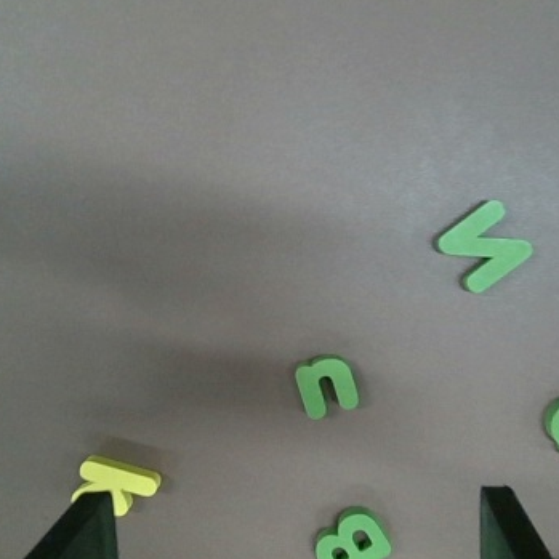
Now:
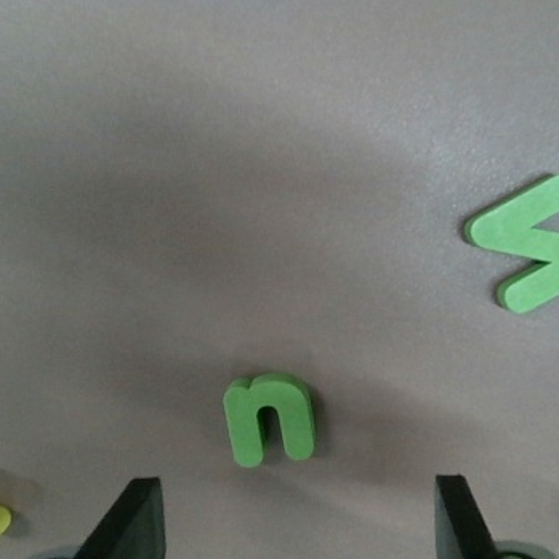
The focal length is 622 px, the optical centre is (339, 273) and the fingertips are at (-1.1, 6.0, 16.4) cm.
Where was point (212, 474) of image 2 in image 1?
[293, 426]
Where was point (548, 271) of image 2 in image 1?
[492, 263]
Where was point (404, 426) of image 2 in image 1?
[416, 379]
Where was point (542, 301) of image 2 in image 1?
[492, 283]
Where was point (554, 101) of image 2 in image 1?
[480, 154]
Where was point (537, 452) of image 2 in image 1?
[505, 384]
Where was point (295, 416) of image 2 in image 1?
[344, 381]
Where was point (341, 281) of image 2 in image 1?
[360, 288]
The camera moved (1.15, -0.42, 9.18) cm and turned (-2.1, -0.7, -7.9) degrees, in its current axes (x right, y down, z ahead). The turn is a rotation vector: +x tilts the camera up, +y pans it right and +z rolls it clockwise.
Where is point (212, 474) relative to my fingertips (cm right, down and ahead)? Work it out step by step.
In image 1: (293, 426)
Lens distortion: small
Without the rotation = (293, 426) rotated by (2.1, 0.7, 7.9) degrees = (282, 395)
Parallax in y = 395 - 474 = -79 px
Pixels from centre = 395 - 273 = 122 px
Depth = (focal length * move down - pixels from centre * move ahead) / parallax = (622 * (-0.42) - 122 * 9.18) / (-79) = (-261.24 - 1119.96) / (-79) = -1381.2 / (-79) = 17.5 cm
Right of the camera = (x - centre x) * depth / focal length = (212 - 339) * 17.5 / 622 = -3.6 cm
Down from the camera = (y - centre y) * depth / focal length = (474 - 273) * 17.5 / 622 = 5.7 cm
From the fingertips = (right, down, depth) - fingertips = (-3.6, 5.7, 17.5) - (-1.1, 6.0, 16.4) = (-2.5, -0.3, 1.1) cm
Between the fingers? maybe
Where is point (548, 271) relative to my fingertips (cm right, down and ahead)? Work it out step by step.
In image 1: (492, 263)
Lens distortion: small
Without the rotation = (492, 263) rotated by (2.1, 0.7, 7.9) degrees = (502, 262)
Parallax in x = 502 - 548 = -46 px
Pixels from centre = 502 - 339 = 163 px
Depth = (focal length * move right - pixels from centre * move ahead) / parallax = (622 * 1.15 - 163 * 9.18) / (-46) = (715.3 - 1496.34) / (-46) = -781.04 / (-46) = 17.0 cm
Right of the camera = (x - centre x) * depth / focal length = (548 - 339) * 17.0 / 622 = 5.7 cm
Down from the camera = (y - centre y) * depth / focal length = (271 - 273) * 17.0 / 622 = -0.1 cm
From the fingertips = (right, down, depth) - fingertips = (5.7, -0.1, 17.0) - (-1.1, 6.0, 16.4) = (6.8, -6.1, 0.6) cm
Between the fingers? no
